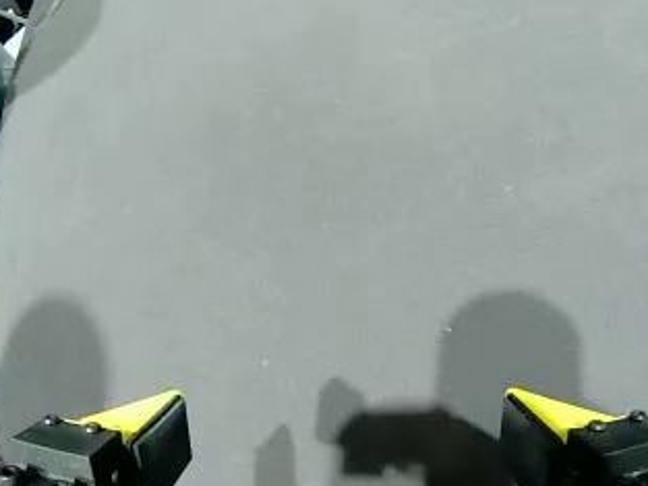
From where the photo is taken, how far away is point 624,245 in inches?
7.97

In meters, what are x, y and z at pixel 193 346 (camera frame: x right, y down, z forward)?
(-0.077, 0.060, 0.245)

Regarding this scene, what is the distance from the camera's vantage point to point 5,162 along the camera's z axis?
372mm

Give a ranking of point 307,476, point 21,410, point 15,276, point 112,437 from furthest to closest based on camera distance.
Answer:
point 15,276
point 21,410
point 307,476
point 112,437

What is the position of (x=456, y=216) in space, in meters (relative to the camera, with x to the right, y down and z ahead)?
(0.073, -0.015, 0.234)

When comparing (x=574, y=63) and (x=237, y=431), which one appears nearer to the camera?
(x=237, y=431)

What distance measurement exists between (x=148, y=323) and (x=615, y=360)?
27.1 centimetres

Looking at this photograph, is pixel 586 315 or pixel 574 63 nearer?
pixel 586 315

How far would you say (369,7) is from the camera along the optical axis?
31.2cm

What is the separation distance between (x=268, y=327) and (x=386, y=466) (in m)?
0.098

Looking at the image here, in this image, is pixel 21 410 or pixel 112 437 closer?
pixel 112 437

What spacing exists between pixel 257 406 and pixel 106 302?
131 millimetres

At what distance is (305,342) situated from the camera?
0.755 ft

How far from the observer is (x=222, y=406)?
0.228 meters

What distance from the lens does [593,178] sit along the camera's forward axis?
0.723 ft

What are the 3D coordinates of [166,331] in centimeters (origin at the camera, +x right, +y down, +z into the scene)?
(-9.7, 5.4, 25.3)

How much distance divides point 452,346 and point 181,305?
0.160m

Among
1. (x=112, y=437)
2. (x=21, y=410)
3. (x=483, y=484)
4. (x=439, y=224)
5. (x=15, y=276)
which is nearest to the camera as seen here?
(x=112, y=437)

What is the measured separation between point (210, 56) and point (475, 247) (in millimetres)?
260

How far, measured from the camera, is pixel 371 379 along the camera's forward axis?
21.4 centimetres

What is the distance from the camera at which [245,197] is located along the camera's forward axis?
27.3 cm

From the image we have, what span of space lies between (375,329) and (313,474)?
83 millimetres

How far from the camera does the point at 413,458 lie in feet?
0.638
